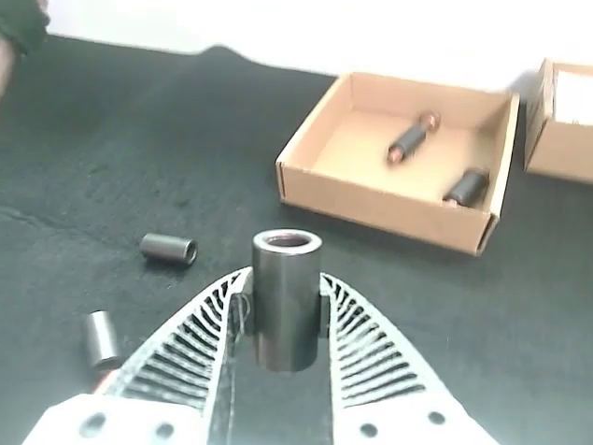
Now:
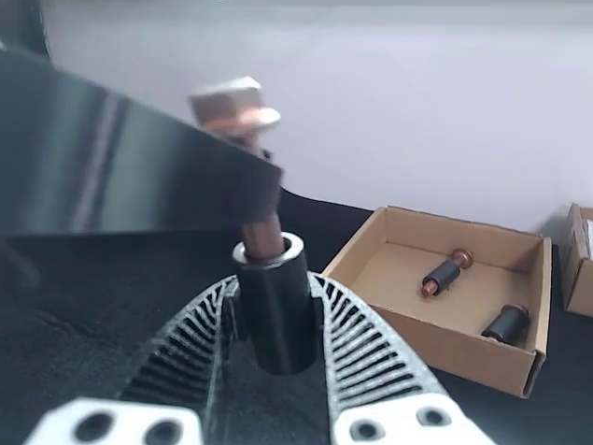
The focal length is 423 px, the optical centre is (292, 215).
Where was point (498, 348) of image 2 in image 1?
[455, 213]
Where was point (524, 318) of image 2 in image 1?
[484, 180]
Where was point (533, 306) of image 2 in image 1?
[494, 167]
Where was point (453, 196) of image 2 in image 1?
[423, 55]
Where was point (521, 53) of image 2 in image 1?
out of view
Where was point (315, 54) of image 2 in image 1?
out of view
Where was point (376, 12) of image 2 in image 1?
out of view
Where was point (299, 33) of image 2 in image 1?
out of view
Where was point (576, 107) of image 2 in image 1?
out of view
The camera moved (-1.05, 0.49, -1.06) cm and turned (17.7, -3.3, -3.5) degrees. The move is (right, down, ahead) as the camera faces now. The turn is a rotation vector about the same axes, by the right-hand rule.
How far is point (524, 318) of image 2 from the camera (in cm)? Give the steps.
Same point in image 1: (484, 180)
Lens distortion: small
With the camera's turn undone = (484, 180) rotated by (-17.7, 3.3, 3.5) degrees = (518, 327)
Disparity in y = 327 - 318 = 9 px, too small to triangulate
Estimated depth: about 31.5 cm
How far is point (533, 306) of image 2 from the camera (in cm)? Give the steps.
Same point in image 1: (494, 167)
Lens distortion: small
With the camera's turn undone = (494, 167) rotated by (-17.7, 3.3, 3.5) degrees = (527, 313)
Disparity in y = 313 - 306 = 7 px, too small to triangulate
Estimated depth: about 32.4 cm
